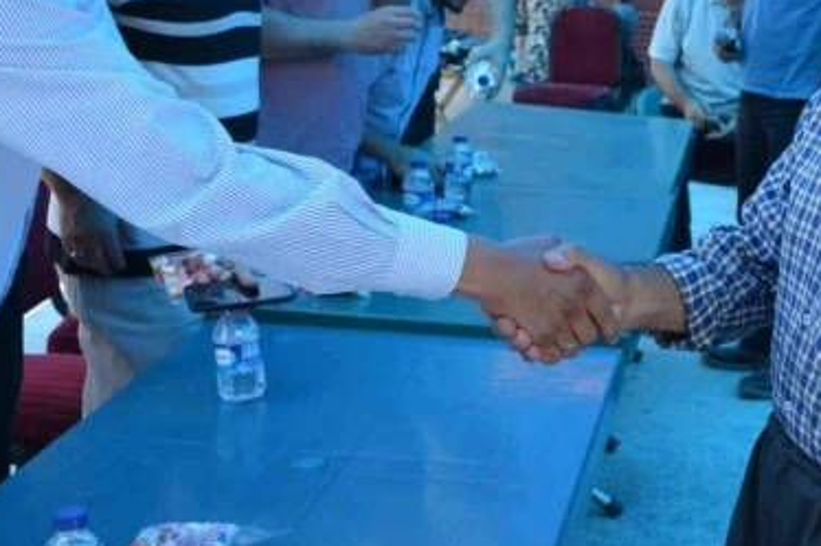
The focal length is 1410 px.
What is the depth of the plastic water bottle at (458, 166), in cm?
395.2
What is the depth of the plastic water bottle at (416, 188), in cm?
370.7
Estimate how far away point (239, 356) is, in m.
2.338
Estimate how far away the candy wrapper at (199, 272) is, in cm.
246.9
